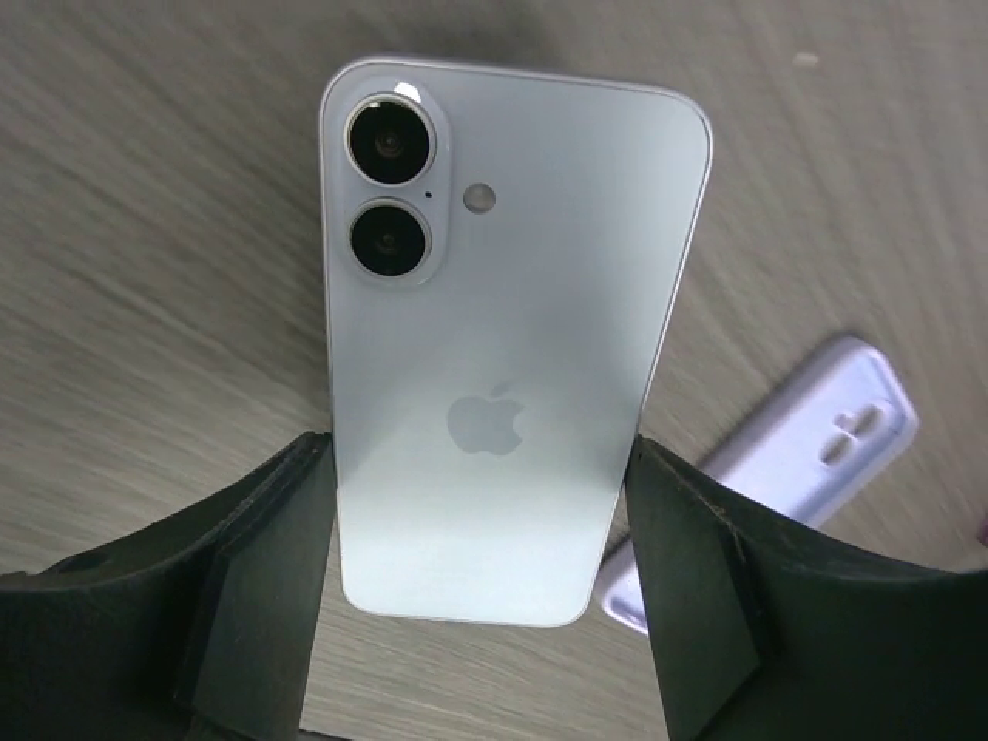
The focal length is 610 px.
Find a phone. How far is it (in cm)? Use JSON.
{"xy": [510, 209], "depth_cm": 10.9}
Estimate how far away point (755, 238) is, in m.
0.195
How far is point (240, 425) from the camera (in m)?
0.164
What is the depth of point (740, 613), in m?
0.075
